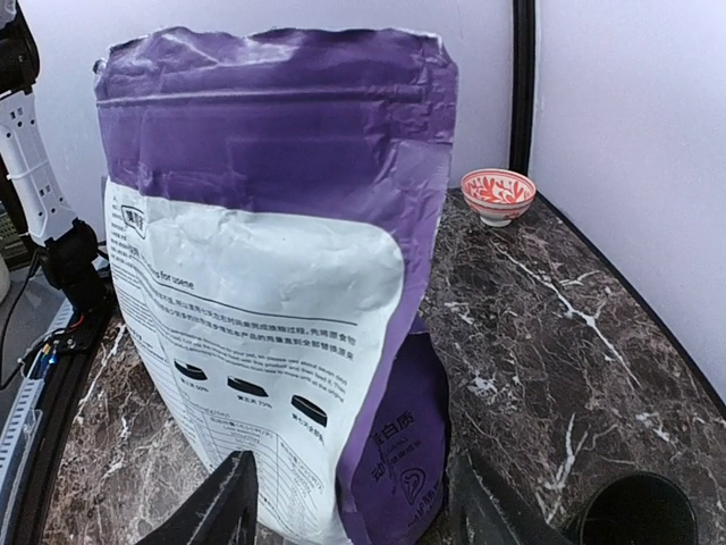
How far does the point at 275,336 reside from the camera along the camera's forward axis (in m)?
0.116

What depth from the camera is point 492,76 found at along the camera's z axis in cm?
60.1

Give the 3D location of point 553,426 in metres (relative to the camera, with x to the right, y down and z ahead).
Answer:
(0.182, 0.139, 0.303)

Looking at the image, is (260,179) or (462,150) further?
(462,150)

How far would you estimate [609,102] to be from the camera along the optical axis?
412 millimetres

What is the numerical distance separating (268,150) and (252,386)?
8.5cm

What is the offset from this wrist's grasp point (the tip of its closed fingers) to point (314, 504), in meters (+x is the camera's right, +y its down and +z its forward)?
(-0.015, 0.039, 0.042)

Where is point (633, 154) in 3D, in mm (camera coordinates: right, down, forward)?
(360, -152, 393)

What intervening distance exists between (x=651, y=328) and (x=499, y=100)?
18.61 inches

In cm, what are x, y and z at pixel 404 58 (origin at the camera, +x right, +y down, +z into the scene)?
(1.1, -4.5, 7.3)

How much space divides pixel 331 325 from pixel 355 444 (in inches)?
1.63

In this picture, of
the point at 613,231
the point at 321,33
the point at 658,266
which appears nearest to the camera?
the point at 321,33

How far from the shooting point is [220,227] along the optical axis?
10.5cm

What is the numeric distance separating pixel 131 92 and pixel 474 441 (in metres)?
0.340

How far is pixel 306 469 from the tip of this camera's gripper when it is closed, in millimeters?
51

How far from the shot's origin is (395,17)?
0.526 meters

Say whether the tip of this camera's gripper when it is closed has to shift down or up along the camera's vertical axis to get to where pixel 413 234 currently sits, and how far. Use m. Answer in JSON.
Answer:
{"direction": "up", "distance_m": 0.061}

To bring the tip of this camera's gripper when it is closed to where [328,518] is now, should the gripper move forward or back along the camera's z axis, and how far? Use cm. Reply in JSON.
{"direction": "forward", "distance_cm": 3.8}

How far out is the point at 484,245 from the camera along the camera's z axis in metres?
0.525

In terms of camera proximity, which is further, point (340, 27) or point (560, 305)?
point (340, 27)

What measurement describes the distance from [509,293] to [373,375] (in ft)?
1.276

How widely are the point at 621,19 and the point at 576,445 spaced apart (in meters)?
0.495

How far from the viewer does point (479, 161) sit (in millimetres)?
700

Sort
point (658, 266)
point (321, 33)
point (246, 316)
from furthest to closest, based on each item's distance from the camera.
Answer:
point (658, 266) → point (246, 316) → point (321, 33)

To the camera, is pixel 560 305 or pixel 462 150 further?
pixel 462 150

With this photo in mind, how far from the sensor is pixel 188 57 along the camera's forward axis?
8.4 cm

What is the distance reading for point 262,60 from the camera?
0.077 m
